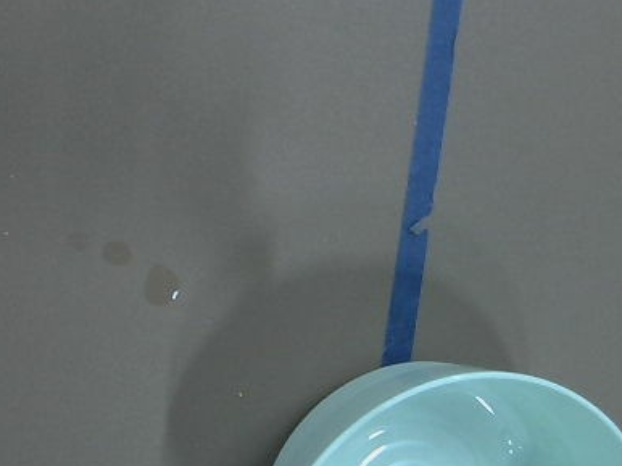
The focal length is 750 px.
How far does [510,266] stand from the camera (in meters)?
0.247

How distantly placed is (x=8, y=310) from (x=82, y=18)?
8.4 cm

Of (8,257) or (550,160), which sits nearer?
(8,257)

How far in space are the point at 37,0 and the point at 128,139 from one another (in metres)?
0.044

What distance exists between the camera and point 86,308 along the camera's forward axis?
0.701 feet

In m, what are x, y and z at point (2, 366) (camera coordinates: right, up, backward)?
(-0.087, -0.038, -0.210)

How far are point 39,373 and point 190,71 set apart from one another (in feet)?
0.315

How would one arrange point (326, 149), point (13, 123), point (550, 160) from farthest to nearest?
1. point (550, 160)
2. point (326, 149)
3. point (13, 123)

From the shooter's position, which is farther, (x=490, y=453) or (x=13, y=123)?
(x=490, y=453)

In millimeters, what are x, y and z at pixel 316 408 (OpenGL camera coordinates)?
(2, -53, -228)

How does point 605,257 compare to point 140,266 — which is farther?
point 605,257

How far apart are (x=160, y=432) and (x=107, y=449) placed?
1.6 cm

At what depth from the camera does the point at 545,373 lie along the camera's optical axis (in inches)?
10.12

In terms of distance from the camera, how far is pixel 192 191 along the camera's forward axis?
0.217 metres

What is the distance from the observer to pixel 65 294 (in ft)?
0.694

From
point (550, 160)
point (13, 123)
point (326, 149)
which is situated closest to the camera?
point (13, 123)

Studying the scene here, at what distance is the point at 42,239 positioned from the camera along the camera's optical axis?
0.208m

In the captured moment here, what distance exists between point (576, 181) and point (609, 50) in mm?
44

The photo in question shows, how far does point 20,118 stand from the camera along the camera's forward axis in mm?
201

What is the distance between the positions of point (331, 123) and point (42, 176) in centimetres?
8.5

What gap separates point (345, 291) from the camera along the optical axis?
23.4 cm

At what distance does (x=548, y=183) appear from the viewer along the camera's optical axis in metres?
0.246

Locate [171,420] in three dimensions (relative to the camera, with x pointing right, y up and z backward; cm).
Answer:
(-4.2, -5.6, -22.5)
